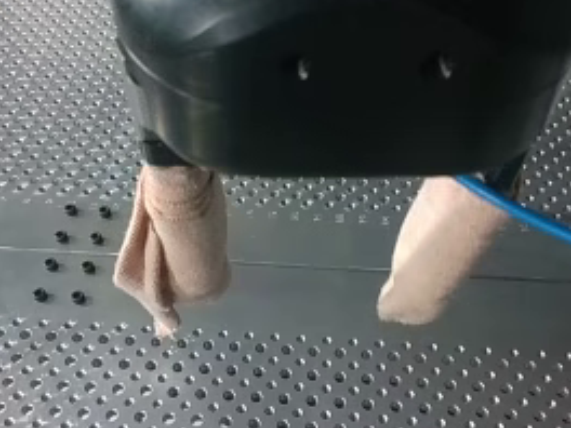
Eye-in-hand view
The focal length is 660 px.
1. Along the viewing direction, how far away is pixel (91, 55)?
Its depth is about 0.729 m.
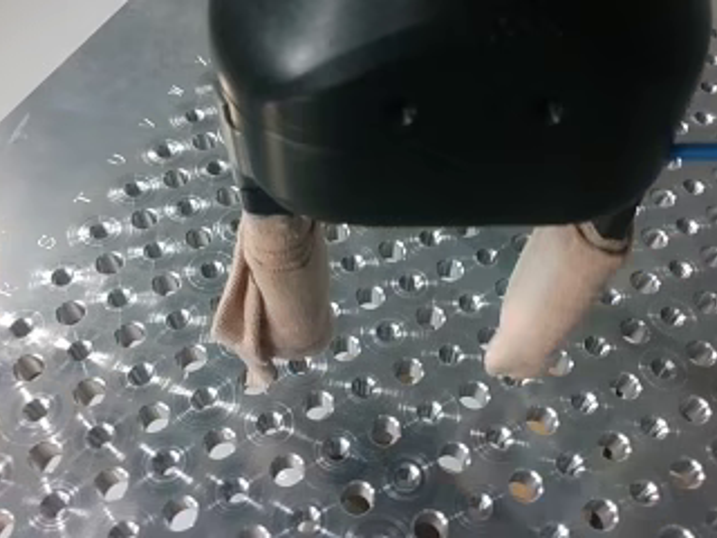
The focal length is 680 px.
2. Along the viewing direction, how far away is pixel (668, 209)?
Its depth is about 0.238 m.
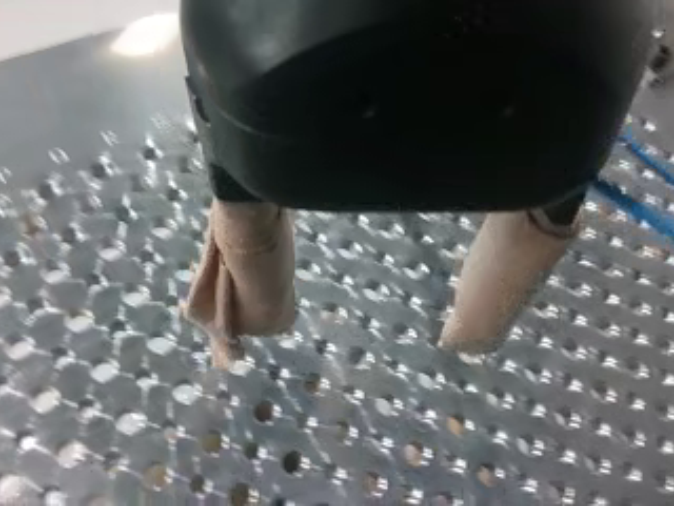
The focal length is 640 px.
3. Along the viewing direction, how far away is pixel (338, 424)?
Its depth is about 0.227 m.
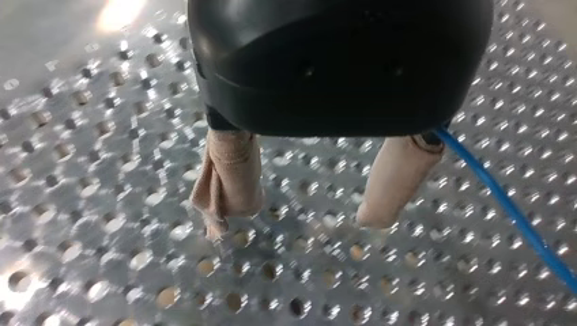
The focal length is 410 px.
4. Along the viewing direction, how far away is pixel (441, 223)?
Its depth is about 0.215 m.
